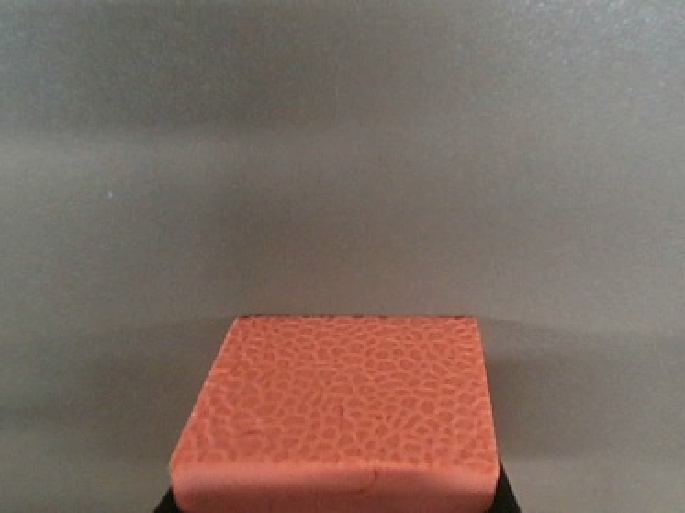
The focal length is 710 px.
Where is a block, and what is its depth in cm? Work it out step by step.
Position in the image: (335, 469)
Opposite edges: (175, 489), (493, 489)
Size in the image = 493 - 175 = 318 px
Real size: about 5.4 cm
Depth = focal length * real size / size in the image = 710 * 5.4 / 318 = 12.1 cm
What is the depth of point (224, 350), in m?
0.157
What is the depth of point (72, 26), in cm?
15.2
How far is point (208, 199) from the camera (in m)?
0.164
